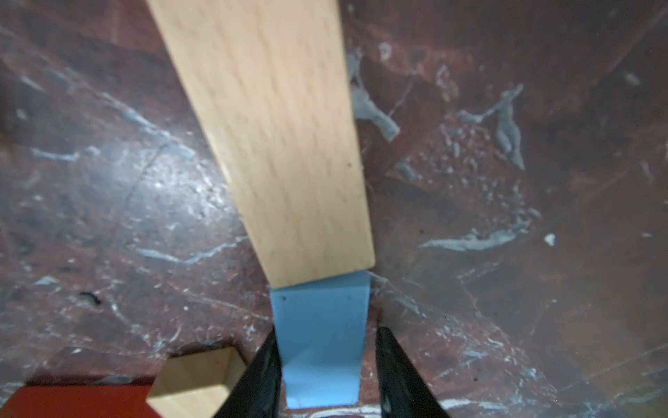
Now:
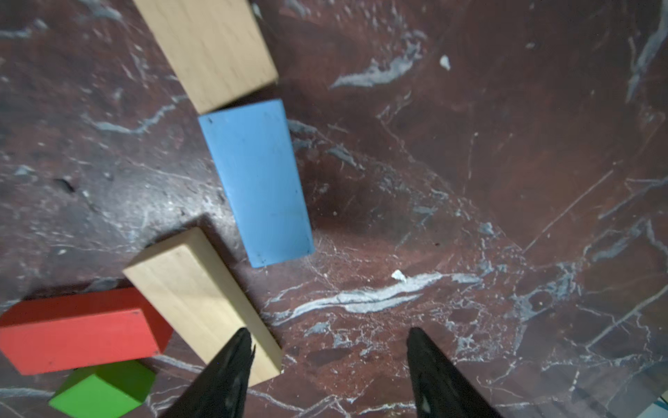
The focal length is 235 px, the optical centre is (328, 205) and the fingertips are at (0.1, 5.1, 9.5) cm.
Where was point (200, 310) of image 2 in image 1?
out of view
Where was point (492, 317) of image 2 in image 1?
out of view
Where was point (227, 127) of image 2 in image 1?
[301, 304]
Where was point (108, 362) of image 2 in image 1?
out of view
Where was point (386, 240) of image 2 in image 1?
[425, 372]
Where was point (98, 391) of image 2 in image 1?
out of view
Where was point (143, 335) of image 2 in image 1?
out of view
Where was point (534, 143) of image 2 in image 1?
[609, 313]
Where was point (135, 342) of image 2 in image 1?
out of view
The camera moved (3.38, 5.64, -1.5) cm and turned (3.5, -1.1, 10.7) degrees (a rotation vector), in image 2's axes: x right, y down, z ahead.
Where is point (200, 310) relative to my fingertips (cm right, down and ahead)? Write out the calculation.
Same point in image 1: out of view, so can't triangulate
Depth by eye ~ 10.9 cm
Right of the camera ~ -6.0 cm
Down from the camera ~ 4.5 cm
Offset = (right, down, depth) - fingertips = (-6.0, 4.5, 10.9) - (0.1, 5.1, 9.5) = (-6.1, -0.6, 1.4) cm
Would the fingertips close on that exact spot? no
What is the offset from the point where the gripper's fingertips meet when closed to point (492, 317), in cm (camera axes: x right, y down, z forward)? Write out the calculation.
Same point in image 1: out of view, so can't triangulate
Depth by eye ~ 16.3 cm
Right of the camera ~ 11.4 cm
Down from the camera ~ 7.3 cm
Offset = (right, down, depth) - fingertips = (11.4, 7.3, 16.3) - (0.1, 5.1, 9.5) = (11.3, 2.2, 6.8) cm
Would the fingertips close on that exact spot? no
